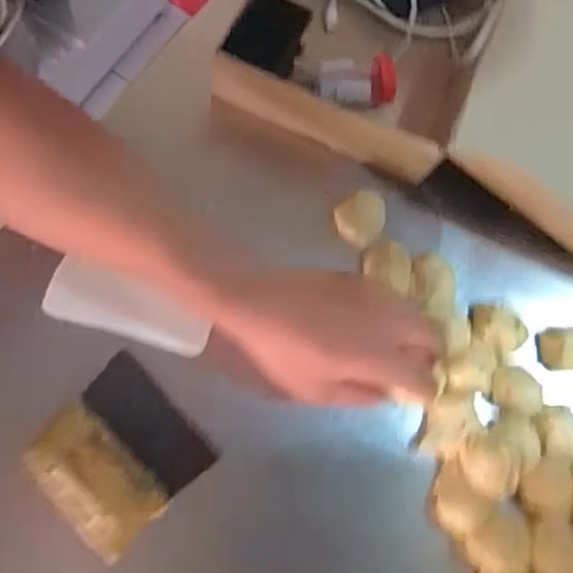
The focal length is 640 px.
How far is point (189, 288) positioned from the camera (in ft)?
1.471

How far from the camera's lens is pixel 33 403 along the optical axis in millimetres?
549

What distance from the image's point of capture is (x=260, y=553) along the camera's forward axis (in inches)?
22.02

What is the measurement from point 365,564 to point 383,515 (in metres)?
0.037

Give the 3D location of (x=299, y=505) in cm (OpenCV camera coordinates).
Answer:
(0.9, 16.6, 57.6)

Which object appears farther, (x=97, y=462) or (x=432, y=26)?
(x=432, y=26)

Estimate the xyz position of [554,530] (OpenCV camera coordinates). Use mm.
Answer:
(192, 165, 523)

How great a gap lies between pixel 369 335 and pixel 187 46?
0.428 meters

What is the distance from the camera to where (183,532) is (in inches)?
21.91

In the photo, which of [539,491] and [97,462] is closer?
[97,462]

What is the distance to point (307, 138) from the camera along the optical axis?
22.16 inches

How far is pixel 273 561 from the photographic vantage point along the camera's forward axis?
558 mm

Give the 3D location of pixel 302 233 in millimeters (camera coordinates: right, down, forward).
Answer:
(13, -51, 557)

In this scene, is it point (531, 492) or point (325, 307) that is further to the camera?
point (531, 492)

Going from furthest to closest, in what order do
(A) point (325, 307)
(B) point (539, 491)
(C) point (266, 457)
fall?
(C) point (266, 457) > (B) point (539, 491) > (A) point (325, 307)

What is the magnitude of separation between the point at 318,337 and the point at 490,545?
7.45 inches

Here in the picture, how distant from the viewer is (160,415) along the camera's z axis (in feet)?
1.653

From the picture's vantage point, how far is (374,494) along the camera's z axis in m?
0.579

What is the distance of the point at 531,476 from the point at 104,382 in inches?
12.88

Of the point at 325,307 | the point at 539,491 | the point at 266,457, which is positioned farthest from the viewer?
the point at 266,457

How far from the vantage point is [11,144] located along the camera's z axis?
374mm

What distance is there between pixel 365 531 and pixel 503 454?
0.435 feet

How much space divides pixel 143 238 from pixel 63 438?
157 mm
